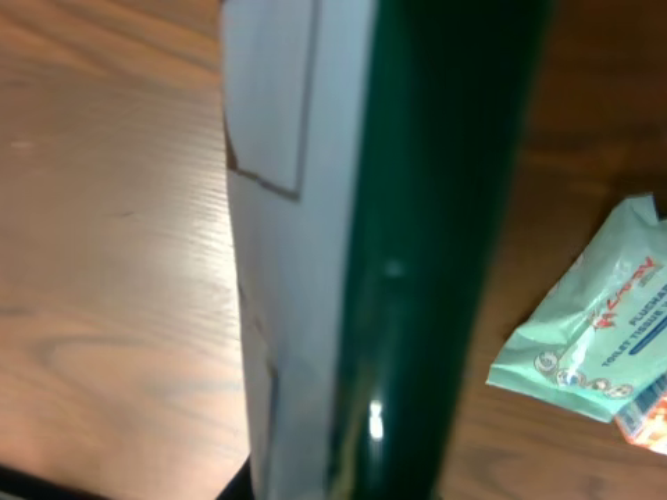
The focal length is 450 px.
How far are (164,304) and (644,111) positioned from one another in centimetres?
28.9

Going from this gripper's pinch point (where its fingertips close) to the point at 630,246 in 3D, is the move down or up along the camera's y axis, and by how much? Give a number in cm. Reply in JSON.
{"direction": "up", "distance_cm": 3.6}

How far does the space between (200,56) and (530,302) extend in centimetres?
22.2

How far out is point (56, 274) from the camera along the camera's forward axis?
304 millimetres

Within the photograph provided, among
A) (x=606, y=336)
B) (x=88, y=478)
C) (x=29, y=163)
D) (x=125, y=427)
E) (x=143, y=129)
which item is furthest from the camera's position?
(x=88, y=478)

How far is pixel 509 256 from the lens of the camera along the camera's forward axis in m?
0.25

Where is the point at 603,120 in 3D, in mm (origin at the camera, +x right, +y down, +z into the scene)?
(125, -60, 212)

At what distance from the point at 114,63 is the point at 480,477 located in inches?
13.84

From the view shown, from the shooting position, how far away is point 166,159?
0.26 meters

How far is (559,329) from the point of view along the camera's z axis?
234 millimetres

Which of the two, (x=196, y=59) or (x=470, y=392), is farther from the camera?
(x=470, y=392)

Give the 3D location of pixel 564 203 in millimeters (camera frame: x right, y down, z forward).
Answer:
(117, -24, 231)

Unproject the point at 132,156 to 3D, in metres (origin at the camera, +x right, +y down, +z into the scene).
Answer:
(-0.117, -0.055, 0.258)

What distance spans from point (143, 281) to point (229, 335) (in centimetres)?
6.7

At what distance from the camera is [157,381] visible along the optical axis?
0.33 meters

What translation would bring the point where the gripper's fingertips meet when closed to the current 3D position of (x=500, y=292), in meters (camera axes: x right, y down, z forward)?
(0.097, -0.011, 0.162)

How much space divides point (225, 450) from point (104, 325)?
0.444ft

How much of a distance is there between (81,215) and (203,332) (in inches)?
4.29

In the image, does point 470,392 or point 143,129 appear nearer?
point 143,129

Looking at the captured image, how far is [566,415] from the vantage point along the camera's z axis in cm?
28.6

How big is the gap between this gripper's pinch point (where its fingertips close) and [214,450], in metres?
0.30

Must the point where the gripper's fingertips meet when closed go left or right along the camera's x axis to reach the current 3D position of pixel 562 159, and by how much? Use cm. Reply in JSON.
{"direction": "right", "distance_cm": 11.4}

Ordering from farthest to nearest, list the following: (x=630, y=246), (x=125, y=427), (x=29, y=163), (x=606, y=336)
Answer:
(x=125, y=427) > (x=29, y=163) > (x=606, y=336) > (x=630, y=246)

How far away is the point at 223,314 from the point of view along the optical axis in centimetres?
29.6

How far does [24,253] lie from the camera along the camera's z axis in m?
0.30

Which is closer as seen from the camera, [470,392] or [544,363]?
[544,363]

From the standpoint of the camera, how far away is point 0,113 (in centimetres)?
25.9
